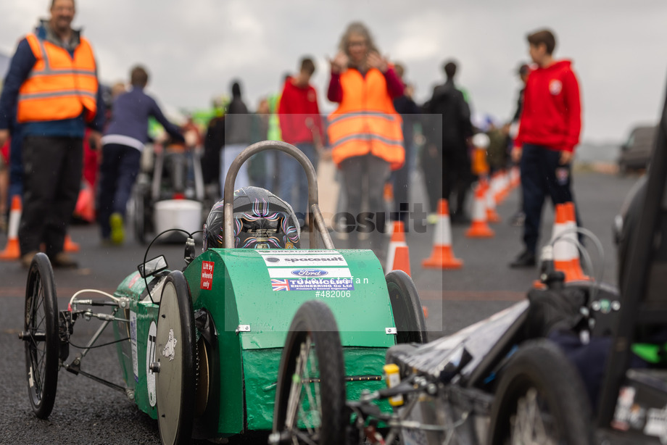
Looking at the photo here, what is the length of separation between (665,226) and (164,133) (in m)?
17.3

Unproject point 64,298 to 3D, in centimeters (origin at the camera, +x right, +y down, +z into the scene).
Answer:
(-206, 58, 747)

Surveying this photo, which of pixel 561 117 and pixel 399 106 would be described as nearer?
pixel 561 117

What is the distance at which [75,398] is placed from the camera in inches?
185

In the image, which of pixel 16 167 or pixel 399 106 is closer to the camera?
pixel 16 167

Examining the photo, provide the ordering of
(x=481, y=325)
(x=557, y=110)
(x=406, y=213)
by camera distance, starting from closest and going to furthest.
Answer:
1. (x=481, y=325)
2. (x=557, y=110)
3. (x=406, y=213)

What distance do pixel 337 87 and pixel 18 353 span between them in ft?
11.8

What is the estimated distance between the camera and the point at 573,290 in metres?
2.73

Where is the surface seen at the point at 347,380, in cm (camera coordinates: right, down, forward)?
(5, 55, 341)

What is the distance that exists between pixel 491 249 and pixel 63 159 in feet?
17.6

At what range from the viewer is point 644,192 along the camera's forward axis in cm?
215

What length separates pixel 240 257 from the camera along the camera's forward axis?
3705mm

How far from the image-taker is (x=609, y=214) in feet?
60.4

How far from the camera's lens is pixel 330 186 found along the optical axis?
29.4ft

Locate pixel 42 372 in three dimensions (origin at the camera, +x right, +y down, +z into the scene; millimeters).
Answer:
(-1321, 679, 4410)

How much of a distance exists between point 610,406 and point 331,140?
263 inches

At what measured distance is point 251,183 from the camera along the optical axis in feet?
30.7

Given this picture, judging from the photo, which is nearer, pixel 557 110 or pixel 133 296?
pixel 133 296

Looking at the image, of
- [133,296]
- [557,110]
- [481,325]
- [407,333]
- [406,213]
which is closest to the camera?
[481,325]

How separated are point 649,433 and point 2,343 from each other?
4.78m

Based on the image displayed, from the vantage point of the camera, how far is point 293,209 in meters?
4.79

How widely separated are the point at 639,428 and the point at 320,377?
897 mm

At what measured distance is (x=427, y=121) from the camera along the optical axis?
15.2 meters
